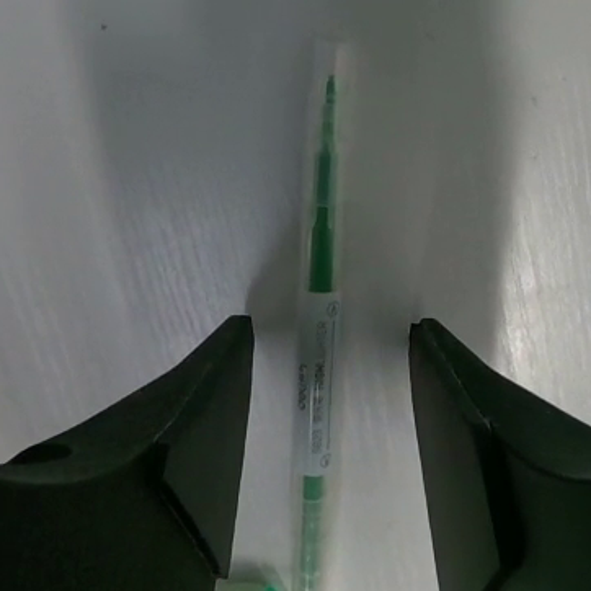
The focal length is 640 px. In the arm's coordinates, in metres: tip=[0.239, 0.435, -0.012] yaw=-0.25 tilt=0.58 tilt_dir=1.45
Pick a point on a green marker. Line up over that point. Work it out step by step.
Green marker: pixel (320, 302)
Where the gripper would land: (330, 326)
Error right in the image ~ -0.003 m
Error up in the image ~ 0.007 m
Image right, in the arm's axes = (cos(yaw), sin(yaw)) = (cos(-0.25), sin(-0.25)) = (0.969, -0.247)
Image up, in the arm's axes = (-sin(yaw), cos(yaw)) = (0.247, 0.969)
Move = error right * image right + error up * image up = -0.003 * (0.969, -0.247) + 0.007 * (0.247, 0.969) = (-0.001, 0.008) m
Goal = tip + move = (0.239, 0.435) + (-0.001, 0.008) = (0.238, 0.443) m
Distance to move = sqrt((-0.001)**2 + 0.008**2) = 0.008 m
Lined up already (within 0.02 m)? 0.008 < 0.02, so yes
